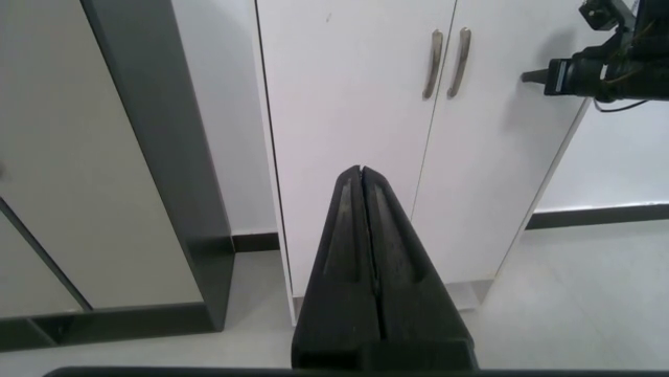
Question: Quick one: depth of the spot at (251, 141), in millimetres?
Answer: 730 mm

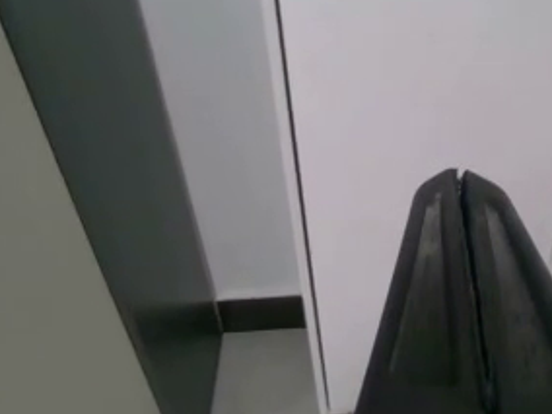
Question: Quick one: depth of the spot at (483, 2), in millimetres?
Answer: 404 mm

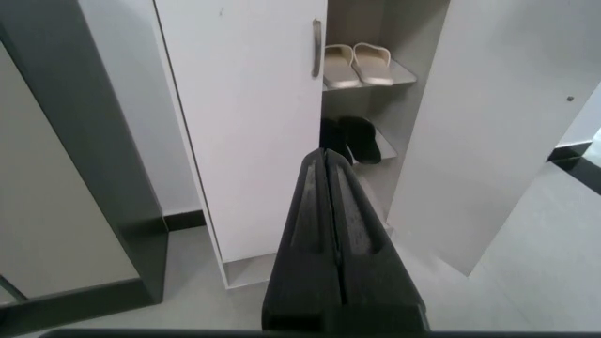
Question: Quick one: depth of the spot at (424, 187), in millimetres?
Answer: 641 mm

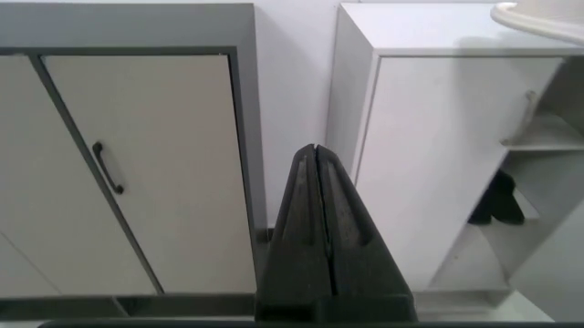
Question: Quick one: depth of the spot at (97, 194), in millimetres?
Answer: 456 mm

